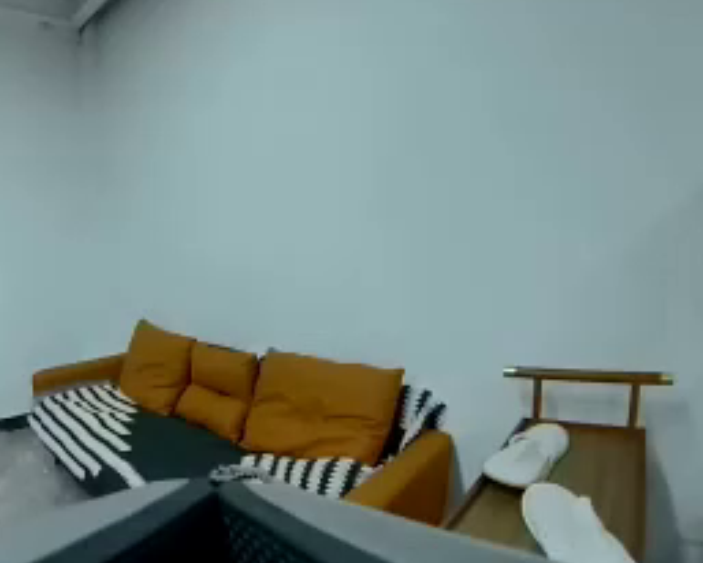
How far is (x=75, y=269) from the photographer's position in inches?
88.47

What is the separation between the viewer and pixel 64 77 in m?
2.115

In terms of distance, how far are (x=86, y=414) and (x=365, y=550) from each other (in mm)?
1859

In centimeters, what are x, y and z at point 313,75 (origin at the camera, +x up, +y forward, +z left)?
(73.6, 139.9, 10.8)

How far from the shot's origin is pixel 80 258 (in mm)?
2276

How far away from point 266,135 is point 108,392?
1431mm

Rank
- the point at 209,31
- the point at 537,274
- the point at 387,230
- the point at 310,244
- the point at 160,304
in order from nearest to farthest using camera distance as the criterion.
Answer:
the point at 537,274 → the point at 387,230 → the point at 310,244 → the point at 209,31 → the point at 160,304

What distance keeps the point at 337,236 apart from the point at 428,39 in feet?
2.234

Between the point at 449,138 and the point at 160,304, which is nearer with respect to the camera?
the point at 449,138

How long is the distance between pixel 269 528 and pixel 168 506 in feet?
0.083

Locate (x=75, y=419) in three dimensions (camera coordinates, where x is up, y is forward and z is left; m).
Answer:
(-0.607, 1.433, 1.130)

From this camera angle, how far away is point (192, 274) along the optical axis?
180.3cm

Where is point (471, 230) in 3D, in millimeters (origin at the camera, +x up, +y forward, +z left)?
(139, 1196, -339)

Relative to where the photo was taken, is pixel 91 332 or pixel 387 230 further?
pixel 91 332

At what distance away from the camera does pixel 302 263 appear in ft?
4.889

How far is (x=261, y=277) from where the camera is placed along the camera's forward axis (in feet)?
5.229

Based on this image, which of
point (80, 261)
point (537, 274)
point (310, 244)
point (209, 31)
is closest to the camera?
point (537, 274)

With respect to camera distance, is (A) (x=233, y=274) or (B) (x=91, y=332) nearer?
(A) (x=233, y=274)

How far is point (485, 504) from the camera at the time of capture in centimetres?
68.7

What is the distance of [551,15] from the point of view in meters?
1.012

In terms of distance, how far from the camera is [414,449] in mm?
1142

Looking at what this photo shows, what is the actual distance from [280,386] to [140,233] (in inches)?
49.46

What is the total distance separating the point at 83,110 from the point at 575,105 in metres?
2.731
